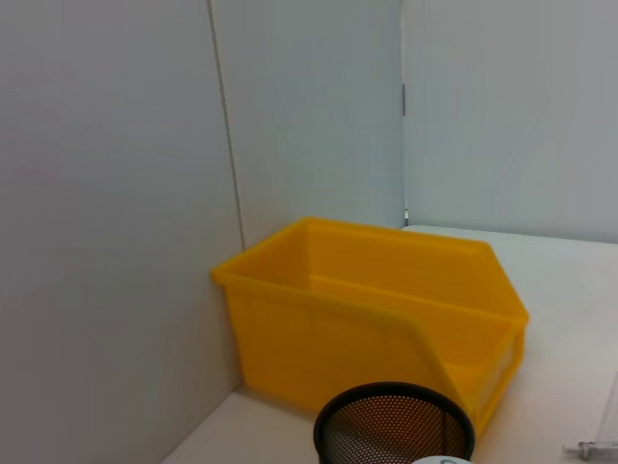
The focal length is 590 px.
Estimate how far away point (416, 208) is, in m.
0.867
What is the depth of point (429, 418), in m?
0.336
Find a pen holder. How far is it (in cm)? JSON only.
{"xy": [394, 425], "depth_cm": 34.6}
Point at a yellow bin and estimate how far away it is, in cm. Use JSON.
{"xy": [386, 319], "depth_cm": 38.7}
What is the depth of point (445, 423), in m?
0.327
